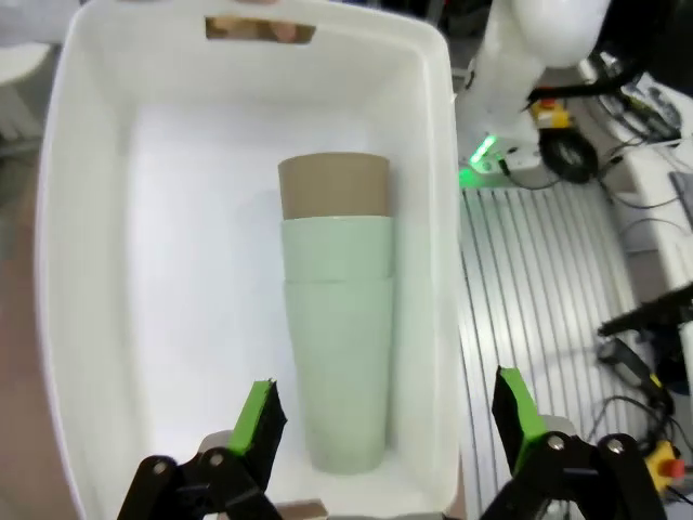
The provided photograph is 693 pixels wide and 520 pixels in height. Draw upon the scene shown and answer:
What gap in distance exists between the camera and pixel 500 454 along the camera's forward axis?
524mm

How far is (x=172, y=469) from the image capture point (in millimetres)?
85

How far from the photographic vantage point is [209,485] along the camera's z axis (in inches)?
3.30

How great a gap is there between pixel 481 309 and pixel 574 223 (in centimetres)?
30.2

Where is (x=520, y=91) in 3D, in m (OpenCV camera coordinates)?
(0.279, -0.284, 0.549)

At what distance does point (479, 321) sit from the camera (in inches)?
23.79

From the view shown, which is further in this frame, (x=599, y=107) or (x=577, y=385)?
(x=599, y=107)

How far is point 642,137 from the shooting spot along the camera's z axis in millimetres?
699

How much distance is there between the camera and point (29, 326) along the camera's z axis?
0.387 meters

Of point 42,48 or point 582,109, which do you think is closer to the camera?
point 42,48

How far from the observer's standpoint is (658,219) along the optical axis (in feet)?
2.019

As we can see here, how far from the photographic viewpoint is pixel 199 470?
0.090m

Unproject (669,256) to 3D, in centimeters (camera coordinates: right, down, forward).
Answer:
(62.0, -2.2, 57.5)

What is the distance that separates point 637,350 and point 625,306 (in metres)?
0.092

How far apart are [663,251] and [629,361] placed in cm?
22.9

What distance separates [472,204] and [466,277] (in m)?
0.148

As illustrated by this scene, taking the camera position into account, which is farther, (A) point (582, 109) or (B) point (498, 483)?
(A) point (582, 109)
